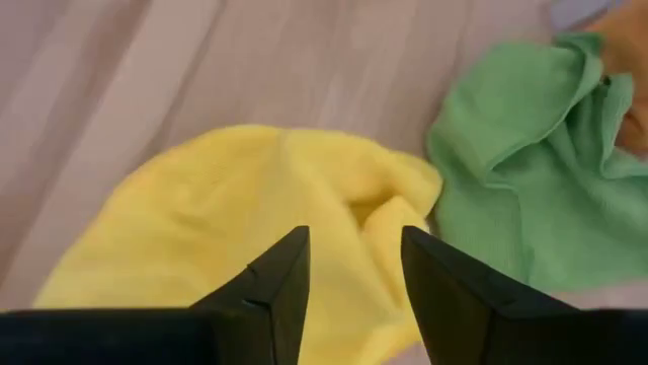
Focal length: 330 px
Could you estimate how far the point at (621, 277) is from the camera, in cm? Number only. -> 26.4
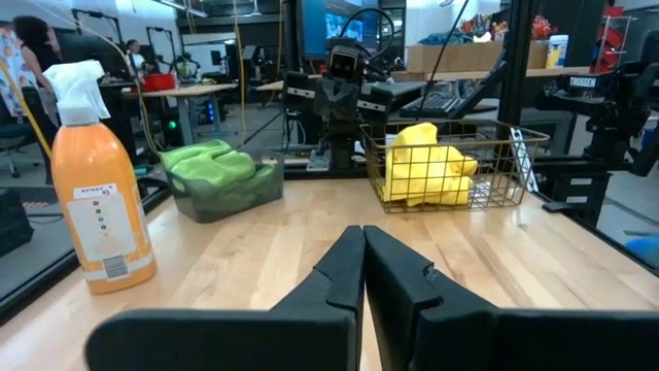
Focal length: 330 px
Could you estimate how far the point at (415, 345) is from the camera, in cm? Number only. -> 6.2
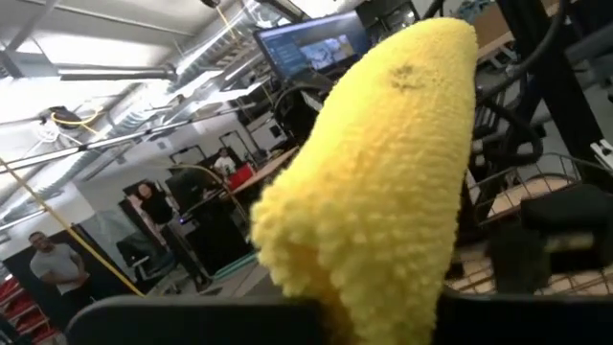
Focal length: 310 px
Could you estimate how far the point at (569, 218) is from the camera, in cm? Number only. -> 16.8
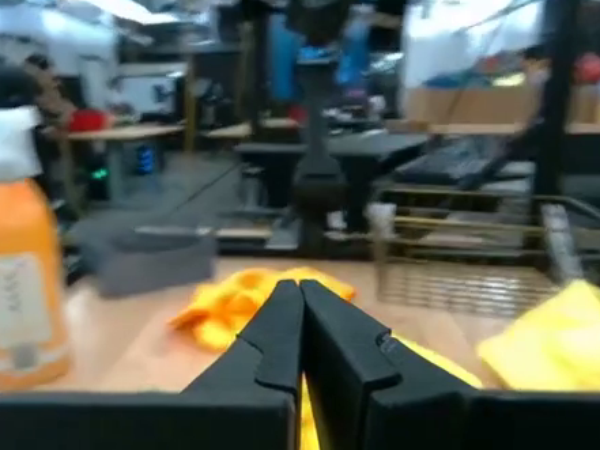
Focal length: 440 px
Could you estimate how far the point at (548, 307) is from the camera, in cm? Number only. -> 49.5
